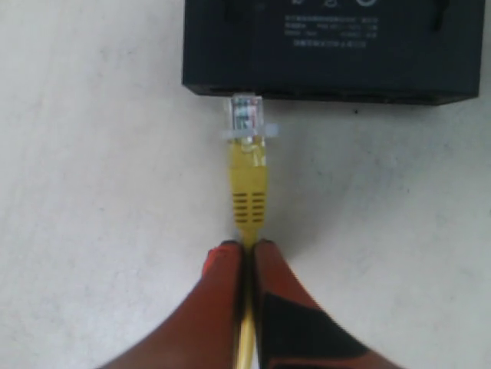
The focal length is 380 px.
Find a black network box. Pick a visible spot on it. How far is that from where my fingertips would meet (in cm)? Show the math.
Where the fingertips would meet: at (249, 268), depth: about 12.0 cm
Black network box: at (401, 51), depth: about 10.1 cm
Ahead = object depth - fingertip depth = 10.1 - 12.0 = -1.9 cm
Right of the fingertips: about 4.0 cm
Down from the fingertips: about -6.3 cm
Straight-line distance = sqrt(ahead^2 + right^2 + down^2) = sqrt((-1.9)^2 + 4.0^2 + (-6.3)^2) = 7.7 cm
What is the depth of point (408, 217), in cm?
12.6
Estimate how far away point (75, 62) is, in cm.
13.0
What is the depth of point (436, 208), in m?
0.126
